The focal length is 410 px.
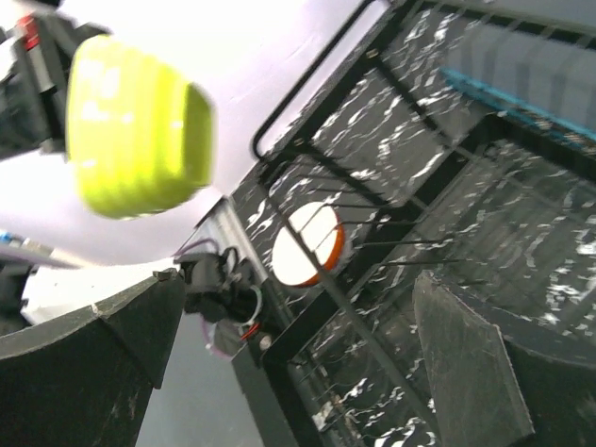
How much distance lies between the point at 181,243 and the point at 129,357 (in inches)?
32.48

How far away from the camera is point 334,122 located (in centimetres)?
73.6

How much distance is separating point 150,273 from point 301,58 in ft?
1.563

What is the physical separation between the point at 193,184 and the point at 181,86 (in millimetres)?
53

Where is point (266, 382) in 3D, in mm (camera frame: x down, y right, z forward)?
(228, -45, 586)

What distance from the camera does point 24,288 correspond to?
1.753 feet

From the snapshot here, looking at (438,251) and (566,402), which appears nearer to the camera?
(566,402)

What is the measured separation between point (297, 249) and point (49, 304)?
319 millimetres

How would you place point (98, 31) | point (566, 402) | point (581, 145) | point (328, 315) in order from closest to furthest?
1. point (566, 402)
2. point (98, 31)
3. point (581, 145)
4. point (328, 315)

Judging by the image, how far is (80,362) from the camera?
0.085 metres

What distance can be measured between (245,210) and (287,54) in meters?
0.302

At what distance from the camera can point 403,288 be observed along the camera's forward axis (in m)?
0.502

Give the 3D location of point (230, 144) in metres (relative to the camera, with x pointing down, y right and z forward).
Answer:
(-0.154, -0.131, 0.811)

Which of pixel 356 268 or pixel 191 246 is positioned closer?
pixel 356 268

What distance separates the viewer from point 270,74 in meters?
0.763

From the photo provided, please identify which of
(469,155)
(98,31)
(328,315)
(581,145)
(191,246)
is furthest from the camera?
(191,246)

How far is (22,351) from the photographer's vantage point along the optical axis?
0.074 metres

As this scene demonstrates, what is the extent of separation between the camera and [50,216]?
29.86 inches

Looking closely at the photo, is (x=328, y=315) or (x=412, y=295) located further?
(x=328, y=315)

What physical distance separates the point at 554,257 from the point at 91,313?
432 mm

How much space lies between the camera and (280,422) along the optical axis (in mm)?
539

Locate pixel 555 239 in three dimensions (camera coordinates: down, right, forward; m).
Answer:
(0.016, 0.266, 0.406)

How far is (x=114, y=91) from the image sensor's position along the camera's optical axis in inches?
8.09
